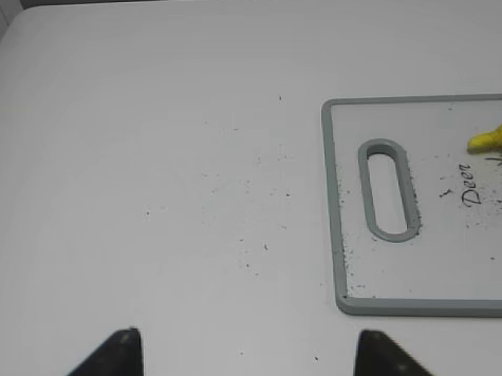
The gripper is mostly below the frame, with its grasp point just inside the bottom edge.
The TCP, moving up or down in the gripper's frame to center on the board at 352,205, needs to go 2 inches down.
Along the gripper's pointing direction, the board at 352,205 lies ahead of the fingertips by 12 inches.
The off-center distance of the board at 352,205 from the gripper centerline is 3 inches to the right.
